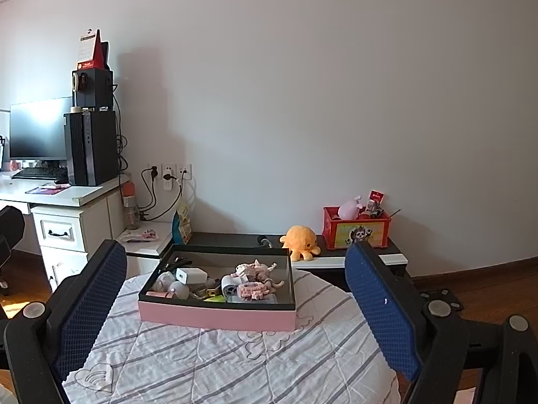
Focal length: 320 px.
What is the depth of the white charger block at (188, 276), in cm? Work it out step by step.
Actual size ≈ 6.2 cm
Endpoints: (175, 276), (207, 276)
Size in pixels = 207 − 175 = 32 px
Distance = focal length × actual size / size in pixels = 320 × 6.2 / 32 = 62.0 cm
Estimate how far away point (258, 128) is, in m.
1.668
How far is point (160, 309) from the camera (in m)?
0.512
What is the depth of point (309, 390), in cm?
34.6
